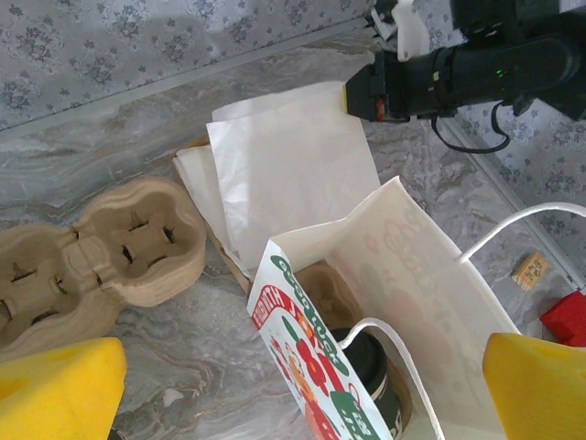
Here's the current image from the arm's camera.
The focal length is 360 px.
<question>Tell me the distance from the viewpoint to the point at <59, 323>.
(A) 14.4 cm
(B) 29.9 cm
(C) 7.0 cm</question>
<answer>B</answer>
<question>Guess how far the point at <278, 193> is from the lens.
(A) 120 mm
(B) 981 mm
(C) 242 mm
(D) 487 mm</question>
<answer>D</answer>
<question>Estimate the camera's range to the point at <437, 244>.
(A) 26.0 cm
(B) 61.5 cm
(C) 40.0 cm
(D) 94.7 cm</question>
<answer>A</answer>
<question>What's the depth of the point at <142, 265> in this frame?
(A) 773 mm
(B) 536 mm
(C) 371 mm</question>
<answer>C</answer>
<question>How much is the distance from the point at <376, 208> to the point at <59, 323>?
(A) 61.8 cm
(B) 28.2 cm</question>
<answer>B</answer>
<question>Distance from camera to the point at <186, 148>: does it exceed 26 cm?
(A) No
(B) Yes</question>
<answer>B</answer>
